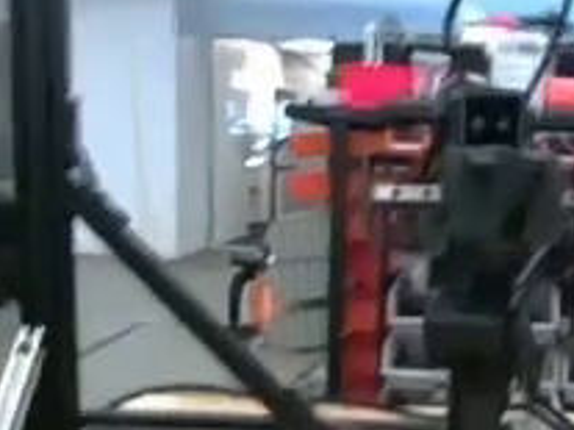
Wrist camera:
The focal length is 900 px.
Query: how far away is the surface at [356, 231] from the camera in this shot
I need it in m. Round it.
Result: roughly 2.5 m
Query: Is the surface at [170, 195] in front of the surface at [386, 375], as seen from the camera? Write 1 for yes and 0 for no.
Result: 0
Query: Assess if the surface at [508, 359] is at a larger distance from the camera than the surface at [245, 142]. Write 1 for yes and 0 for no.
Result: 0
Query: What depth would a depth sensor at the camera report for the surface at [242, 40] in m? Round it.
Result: roughly 5.0 m
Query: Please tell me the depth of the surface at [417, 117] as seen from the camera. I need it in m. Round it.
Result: roughly 2.3 m
